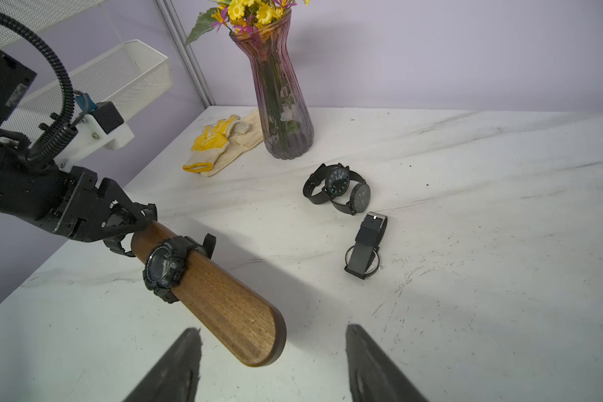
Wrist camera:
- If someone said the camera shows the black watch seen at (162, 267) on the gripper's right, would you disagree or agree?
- disagree
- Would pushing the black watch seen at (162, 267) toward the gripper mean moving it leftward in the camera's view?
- no
